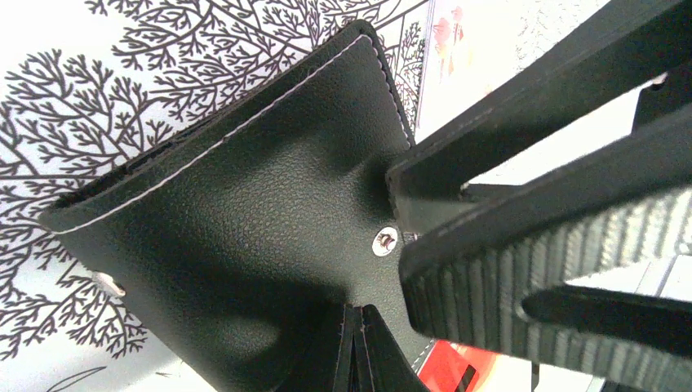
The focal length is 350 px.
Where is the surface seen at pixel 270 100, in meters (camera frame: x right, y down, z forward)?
(-0.016, -0.019, 0.072)

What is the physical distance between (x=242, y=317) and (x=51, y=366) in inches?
1.45

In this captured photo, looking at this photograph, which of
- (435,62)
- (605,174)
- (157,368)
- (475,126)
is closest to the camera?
(605,174)

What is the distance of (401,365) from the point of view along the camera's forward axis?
60mm

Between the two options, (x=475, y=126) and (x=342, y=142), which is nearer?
(x=475, y=126)

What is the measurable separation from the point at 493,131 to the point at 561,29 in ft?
0.521

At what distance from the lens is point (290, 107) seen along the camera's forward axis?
0.243 ft

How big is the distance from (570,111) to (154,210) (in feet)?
0.238

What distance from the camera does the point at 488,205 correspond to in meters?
0.046

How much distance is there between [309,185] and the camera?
0.265 ft

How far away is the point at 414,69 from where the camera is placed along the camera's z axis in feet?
0.379

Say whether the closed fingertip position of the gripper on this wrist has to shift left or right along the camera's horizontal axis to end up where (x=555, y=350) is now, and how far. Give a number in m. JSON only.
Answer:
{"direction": "right", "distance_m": 0.028}

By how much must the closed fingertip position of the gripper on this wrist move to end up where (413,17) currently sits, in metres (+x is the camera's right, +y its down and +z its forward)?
(0.019, -0.090, 0.016)

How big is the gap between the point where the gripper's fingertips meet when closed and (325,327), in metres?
0.022

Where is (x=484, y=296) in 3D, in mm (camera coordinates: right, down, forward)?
(18, 14, 47)

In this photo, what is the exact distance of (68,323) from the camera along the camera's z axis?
0.226 feet

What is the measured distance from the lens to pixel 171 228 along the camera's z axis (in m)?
0.064

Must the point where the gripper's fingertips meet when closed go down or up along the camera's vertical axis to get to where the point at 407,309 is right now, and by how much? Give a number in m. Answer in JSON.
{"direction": "up", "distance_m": 0.017}

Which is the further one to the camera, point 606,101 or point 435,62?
point 435,62

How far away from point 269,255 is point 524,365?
0.746ft

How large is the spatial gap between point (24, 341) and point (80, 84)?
0.049m

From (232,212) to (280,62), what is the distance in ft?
0.130

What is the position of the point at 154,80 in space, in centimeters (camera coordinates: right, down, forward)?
(-3.9, -2.3, 7.0)

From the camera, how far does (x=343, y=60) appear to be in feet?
0.261

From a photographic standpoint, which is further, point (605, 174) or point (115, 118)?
point (115, 118)

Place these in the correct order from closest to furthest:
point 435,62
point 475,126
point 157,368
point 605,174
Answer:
point 605,174, point 475,126, point 157,368, point 435,62

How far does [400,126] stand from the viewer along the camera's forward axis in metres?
0.095
